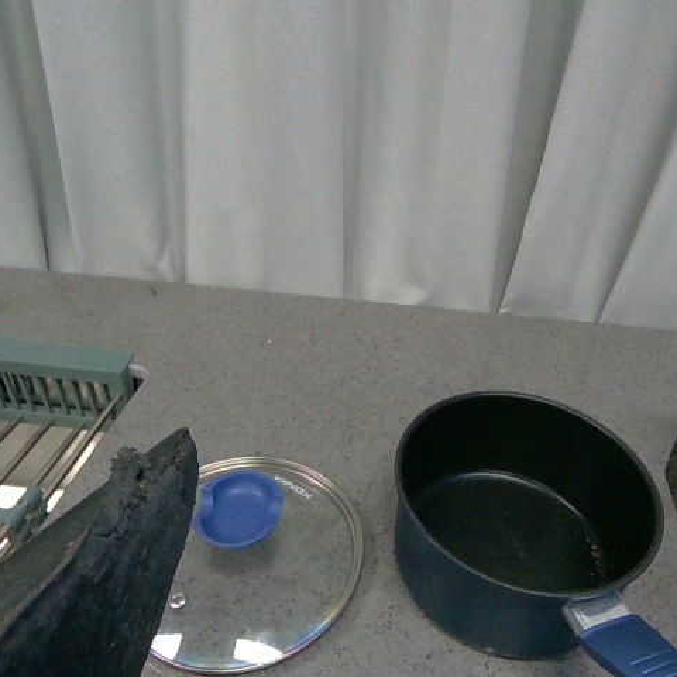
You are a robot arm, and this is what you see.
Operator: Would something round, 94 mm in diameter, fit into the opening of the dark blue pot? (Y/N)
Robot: Y
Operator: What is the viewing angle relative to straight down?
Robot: about 57°
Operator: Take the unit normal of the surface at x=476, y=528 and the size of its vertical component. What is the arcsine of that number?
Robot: about 88°
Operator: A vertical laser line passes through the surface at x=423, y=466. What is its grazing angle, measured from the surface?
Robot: about 3°
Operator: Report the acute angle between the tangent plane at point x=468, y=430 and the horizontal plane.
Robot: about 89°
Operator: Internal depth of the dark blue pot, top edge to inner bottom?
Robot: about 80 mm
